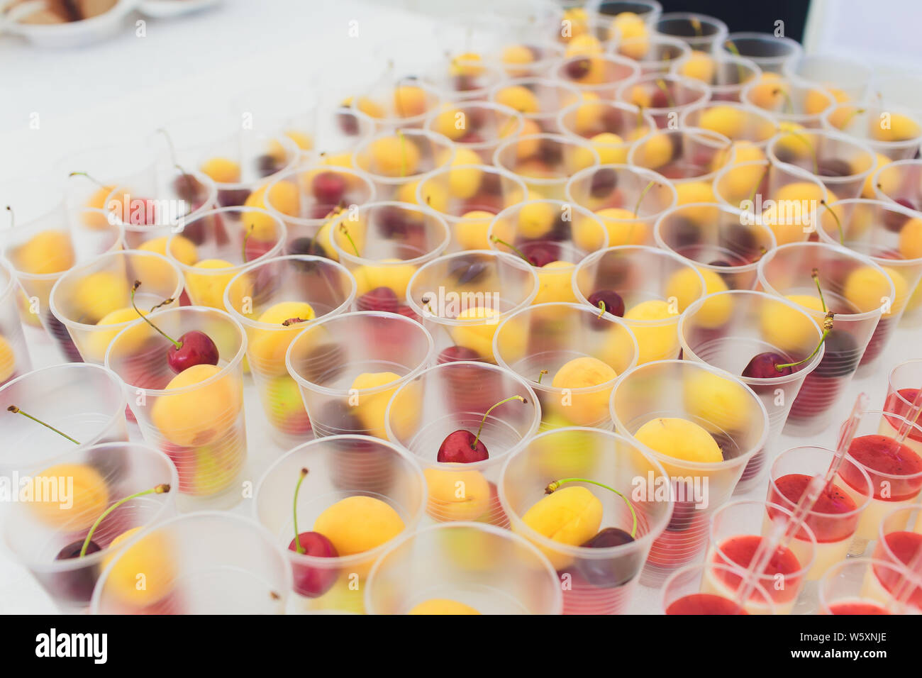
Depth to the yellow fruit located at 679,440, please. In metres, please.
Roughly 0.542 m.
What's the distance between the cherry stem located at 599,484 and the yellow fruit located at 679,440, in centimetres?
About 5.5 cm.
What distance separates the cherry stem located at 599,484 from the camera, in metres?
Somewhere near 0.506 m.
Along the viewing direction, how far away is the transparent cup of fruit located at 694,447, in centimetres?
It's about 54.1 cm away.
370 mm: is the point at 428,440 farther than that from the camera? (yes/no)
yes
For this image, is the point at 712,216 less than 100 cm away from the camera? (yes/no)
yes
